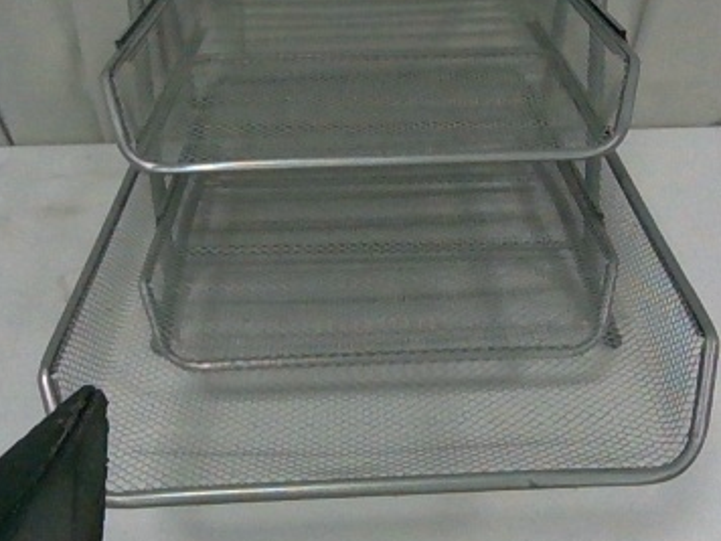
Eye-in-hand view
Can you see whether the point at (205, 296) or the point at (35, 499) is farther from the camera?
the point at (205, 296)
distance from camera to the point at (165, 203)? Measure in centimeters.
47.1 cm
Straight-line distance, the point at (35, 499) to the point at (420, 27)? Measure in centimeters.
62.4 cm
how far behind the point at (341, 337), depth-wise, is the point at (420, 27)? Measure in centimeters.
16.7 cm
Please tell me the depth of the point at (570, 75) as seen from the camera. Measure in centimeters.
48.7 cm
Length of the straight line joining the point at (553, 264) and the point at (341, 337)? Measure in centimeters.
15.8 cm
